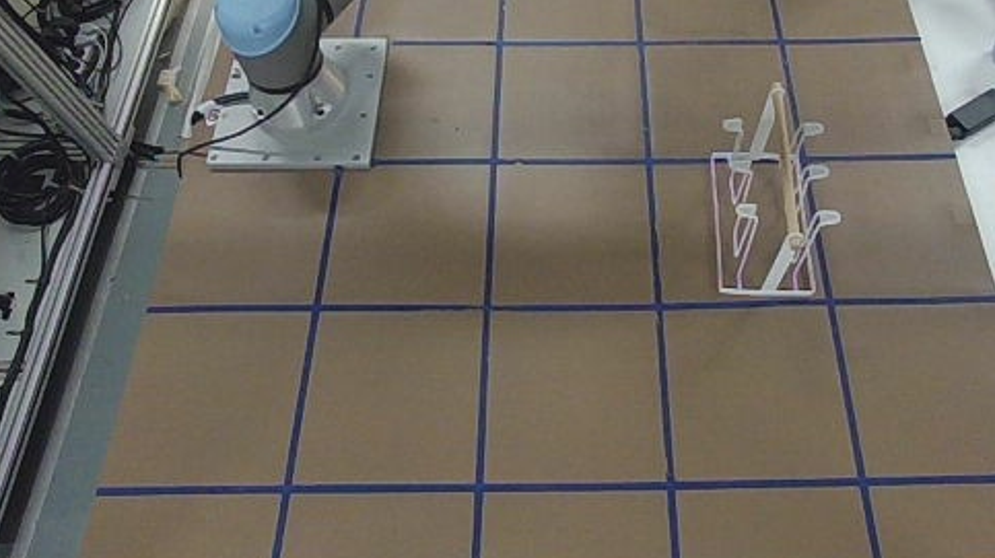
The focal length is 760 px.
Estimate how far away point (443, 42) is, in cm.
130.0
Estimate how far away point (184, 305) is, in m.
1.066
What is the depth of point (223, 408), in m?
0.997
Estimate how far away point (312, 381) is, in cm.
101.3
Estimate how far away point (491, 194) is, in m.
1.152
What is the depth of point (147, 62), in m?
2.132
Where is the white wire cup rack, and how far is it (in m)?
(767, 225), 1.118 m
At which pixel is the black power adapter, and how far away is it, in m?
(987, 106), 1.299 m
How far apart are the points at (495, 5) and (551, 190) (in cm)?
39.5
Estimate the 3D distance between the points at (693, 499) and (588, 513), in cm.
13.1
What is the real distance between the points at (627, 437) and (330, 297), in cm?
45.5
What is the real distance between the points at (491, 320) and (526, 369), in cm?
8.6
